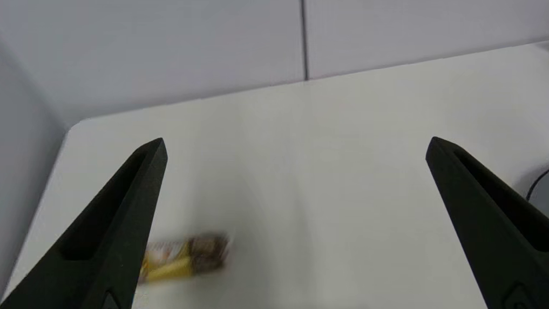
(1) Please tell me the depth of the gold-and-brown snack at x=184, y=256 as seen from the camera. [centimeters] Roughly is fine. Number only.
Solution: 33
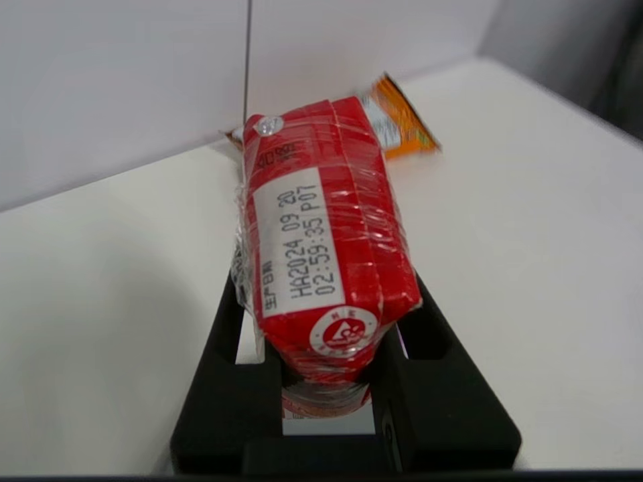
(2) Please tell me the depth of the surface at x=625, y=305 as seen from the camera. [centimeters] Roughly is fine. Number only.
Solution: 41
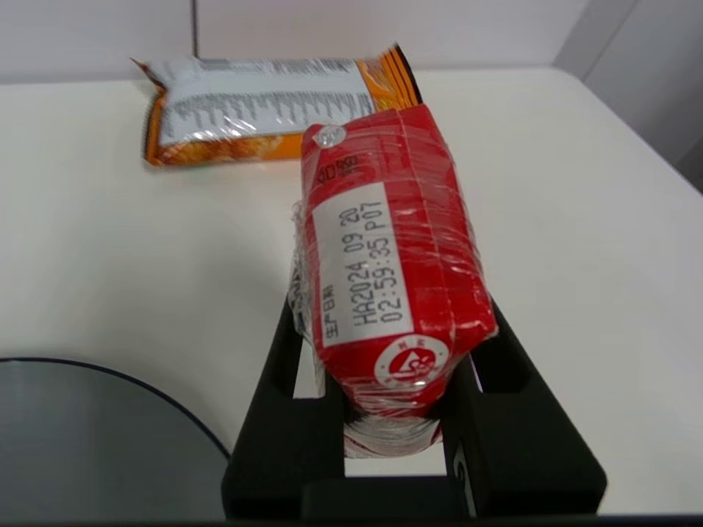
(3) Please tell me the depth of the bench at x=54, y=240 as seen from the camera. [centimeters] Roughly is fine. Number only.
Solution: 28
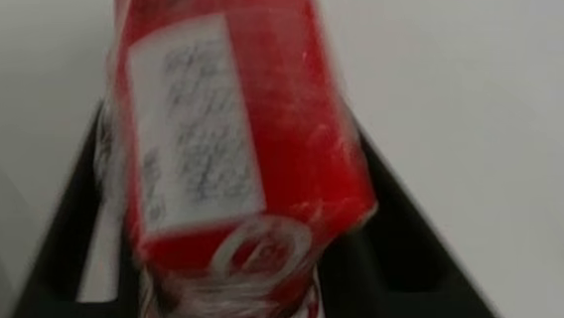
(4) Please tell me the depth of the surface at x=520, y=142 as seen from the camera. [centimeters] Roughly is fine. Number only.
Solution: 22
